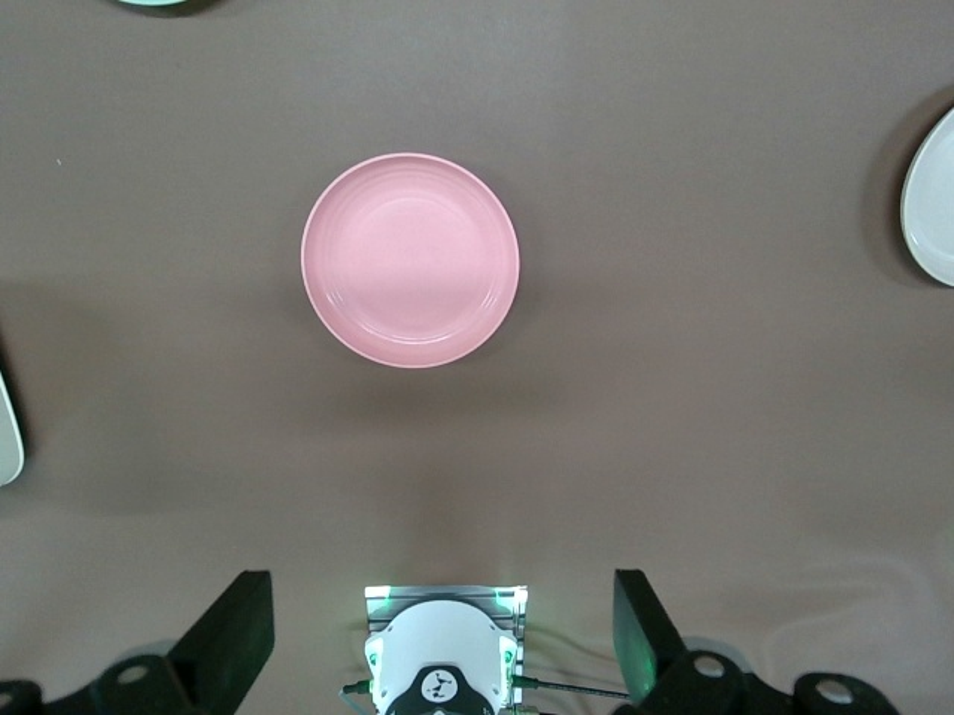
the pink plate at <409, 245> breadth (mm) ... 198
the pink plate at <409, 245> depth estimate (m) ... 0.54
